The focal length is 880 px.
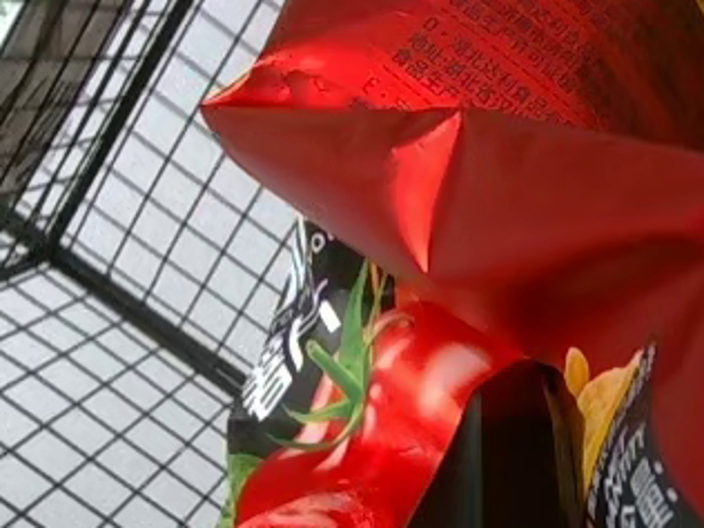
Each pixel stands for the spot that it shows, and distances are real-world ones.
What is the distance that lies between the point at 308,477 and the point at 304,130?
0.047 meters

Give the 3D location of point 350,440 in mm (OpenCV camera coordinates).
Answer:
(0, 23, 115)

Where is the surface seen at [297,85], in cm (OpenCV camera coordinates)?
(-0.6, -2.0, 10.3)

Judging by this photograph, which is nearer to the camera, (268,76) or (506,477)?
(506,477)

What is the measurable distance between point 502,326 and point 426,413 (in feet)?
0.075

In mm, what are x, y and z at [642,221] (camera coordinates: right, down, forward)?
(20, -3, 60)

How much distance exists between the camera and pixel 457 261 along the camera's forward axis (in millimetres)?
81

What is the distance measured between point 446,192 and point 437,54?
0.033 m

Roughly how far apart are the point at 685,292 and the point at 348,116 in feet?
0.144

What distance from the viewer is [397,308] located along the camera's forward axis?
114 mm

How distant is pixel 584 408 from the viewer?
0.079m

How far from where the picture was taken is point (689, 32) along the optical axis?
121 millimetres

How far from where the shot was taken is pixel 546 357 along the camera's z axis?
0.087 m

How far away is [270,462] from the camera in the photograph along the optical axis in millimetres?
124

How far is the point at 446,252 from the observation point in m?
0.081

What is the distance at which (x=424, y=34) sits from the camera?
10.7cm

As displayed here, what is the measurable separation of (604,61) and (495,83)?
1.7 cm

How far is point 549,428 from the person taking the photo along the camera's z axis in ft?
0.258
